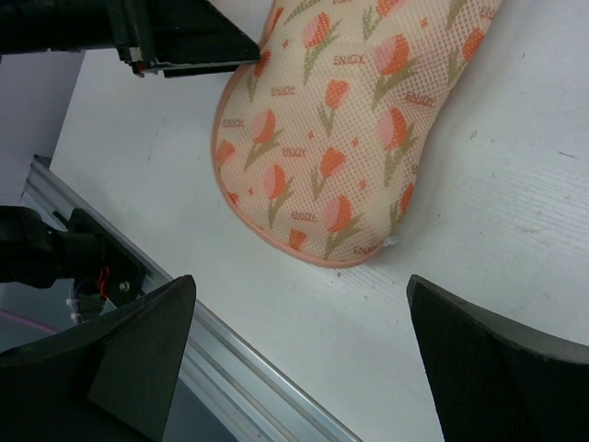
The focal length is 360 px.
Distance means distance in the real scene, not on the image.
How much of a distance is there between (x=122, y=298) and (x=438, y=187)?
0.41m

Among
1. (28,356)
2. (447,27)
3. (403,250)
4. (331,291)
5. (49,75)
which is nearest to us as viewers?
(28,356)

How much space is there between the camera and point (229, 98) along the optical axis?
0.31 m

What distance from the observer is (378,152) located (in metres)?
0.26

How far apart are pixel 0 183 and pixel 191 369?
524 mm

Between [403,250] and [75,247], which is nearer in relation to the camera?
[403,250]

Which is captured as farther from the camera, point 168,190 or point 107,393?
point 168,190

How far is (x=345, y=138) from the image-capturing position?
0.27 meters

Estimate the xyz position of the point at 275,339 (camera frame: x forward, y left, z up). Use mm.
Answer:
(362, 26, -113)

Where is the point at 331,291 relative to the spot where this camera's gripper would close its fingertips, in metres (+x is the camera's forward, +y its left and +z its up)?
(0.184, -0.029, -0.041)

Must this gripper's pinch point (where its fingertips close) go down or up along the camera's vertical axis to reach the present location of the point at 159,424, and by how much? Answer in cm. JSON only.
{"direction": "down", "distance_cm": 4.3}

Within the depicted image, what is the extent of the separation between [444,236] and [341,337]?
12.6 cm

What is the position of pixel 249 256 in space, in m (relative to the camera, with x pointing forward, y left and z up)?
(0.386, 0.055, -0.031)

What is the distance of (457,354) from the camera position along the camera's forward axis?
9.8 centimetres

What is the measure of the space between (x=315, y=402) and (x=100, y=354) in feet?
0.96

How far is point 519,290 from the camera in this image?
256 mm

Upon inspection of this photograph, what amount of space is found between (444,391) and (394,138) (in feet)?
0.61

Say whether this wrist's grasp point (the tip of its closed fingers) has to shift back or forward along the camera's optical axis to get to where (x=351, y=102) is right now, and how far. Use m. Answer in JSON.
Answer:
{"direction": "forward", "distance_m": 0.110}

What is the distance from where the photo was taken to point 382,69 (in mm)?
250

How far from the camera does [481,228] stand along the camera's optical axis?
27.2 cm

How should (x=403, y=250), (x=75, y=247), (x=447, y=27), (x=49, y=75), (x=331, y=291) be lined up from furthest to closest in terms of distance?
(x=49, y=75) > (x=75, y=247) > (x=331, y=291) > (x=403, y=250) > (x=447, y=27)

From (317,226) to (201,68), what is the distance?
0.522 feet

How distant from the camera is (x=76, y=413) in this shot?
7.1cm

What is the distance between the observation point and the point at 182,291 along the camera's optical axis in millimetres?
131

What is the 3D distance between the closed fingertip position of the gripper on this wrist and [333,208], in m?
0.13

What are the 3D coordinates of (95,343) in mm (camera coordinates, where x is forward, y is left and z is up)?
(77, 44, -25)

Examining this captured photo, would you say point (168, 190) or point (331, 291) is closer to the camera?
point (331, 291)
